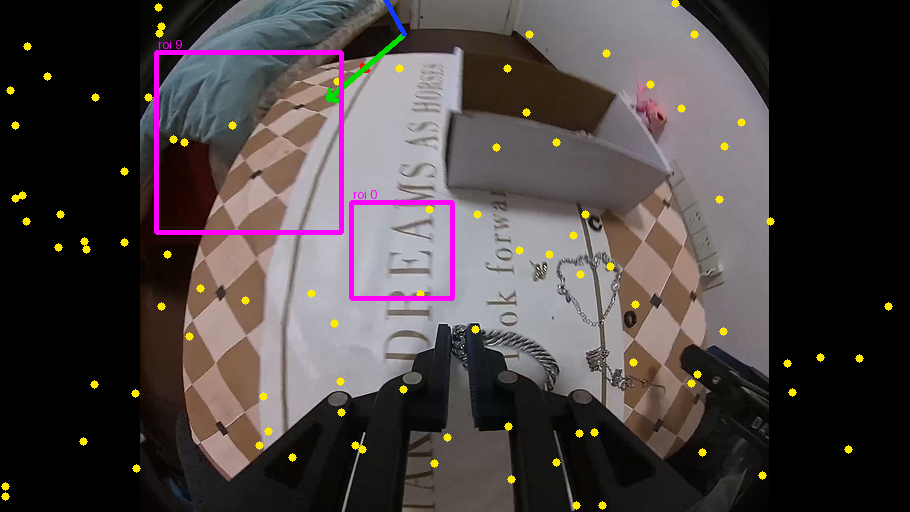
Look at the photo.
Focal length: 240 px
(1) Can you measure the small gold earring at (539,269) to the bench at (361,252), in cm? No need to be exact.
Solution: distance from the small gold earring at (539,269) to the bench at (361,252) is roughly 12 cm
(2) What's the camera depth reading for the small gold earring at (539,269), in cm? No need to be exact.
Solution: In this image, the depth of the small gold earring at (539,269) is roughly 16 cm.
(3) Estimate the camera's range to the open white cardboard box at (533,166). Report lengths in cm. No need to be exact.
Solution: In this image, the depth of the open white cardboard box at (533,166) is roughly 15 cm.
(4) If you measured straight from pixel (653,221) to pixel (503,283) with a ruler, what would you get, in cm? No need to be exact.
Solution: A string stretched from pixel (653,221) to pixel (503,283) would measure 20 cm.
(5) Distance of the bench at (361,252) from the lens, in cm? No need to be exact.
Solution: From where the picture was taken, the bench at (361,252) is about 16 cm away.
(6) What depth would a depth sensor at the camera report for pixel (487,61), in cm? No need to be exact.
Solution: Pixel (487,61) lies at roughly 16 cm from the camera.
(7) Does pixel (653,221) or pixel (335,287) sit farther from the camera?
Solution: For pixel (653,221) versus pixel (335,287), the deeper object is pixel (653,221).
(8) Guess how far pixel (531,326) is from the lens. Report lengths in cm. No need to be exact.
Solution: The distance from the camera to pixel (531,326) is 15 cm.
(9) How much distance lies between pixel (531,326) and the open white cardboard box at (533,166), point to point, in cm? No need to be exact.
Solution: In the real scene, pixel (531,326) and the open white cardboard box at (533,166) are separated by 11 cm, point to point.
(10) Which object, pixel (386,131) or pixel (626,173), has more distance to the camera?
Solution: Of pixel (386,131) and pixel (626,173), the one sitting further away is pixel (386,131).
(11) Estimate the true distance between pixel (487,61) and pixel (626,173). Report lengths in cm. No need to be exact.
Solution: The straight-line distance between pixel (487,61) and pixel (626,173) is 16 cm.
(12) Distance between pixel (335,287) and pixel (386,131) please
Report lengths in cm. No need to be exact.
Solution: Pixel (335,287) and pixel (386,131) are 15 cm apart.
